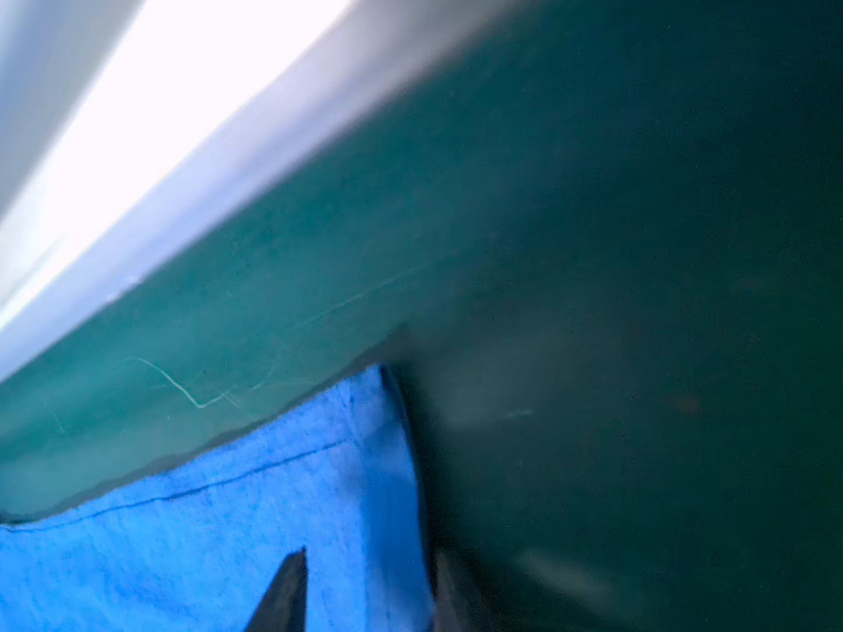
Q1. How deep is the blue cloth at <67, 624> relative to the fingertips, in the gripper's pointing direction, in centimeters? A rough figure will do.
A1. 7 cm

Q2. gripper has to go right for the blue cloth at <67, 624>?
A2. no

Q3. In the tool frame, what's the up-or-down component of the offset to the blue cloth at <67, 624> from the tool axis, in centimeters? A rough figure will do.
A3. down: 13 cm

